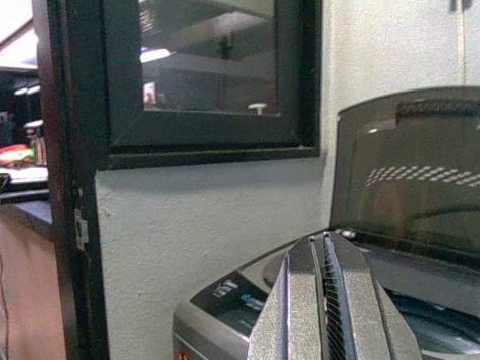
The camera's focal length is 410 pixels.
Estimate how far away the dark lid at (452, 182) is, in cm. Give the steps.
Actual size: about 27.3 cm
Endpoints: (443, 249), (467, 87)
Size in pixels = sqrt((467 - 443)^2 + (249 - 87)^2) = 164 px
Distance = focal length * actual size / size in pixels = 410 * 27.3 / 164 = 68.2 cm
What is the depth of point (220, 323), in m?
0.553
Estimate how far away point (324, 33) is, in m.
1.021
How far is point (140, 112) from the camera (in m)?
0.728
